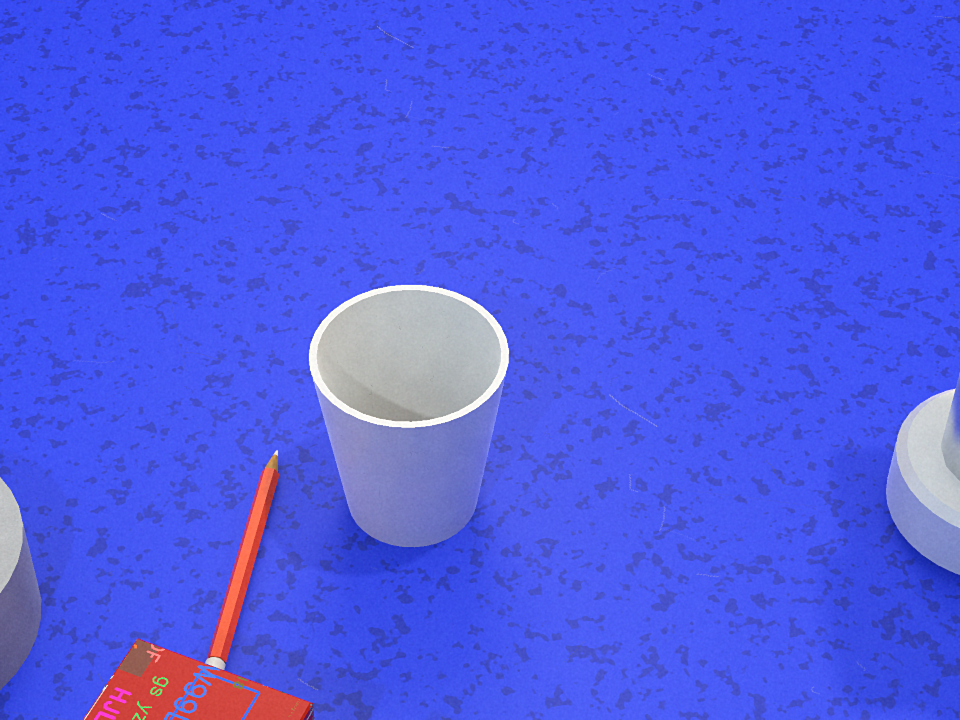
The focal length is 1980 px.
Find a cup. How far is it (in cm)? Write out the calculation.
Pixel: (410, 380)
Edge pixels: (389, 286), (457, 532)
Size in pixels = sqrt((457 - 389)**2 + (532 - 286)**2) = 255 px
Real size ~ 10.7 cm
Distance = focal length * real size / size in pixels = 1980 * 10.7 / 255 = 83.1 cm
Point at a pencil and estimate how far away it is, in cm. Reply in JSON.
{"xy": [243, 565], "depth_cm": 81.1}
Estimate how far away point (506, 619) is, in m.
0.802
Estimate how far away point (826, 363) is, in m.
0.905
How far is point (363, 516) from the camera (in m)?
0.823
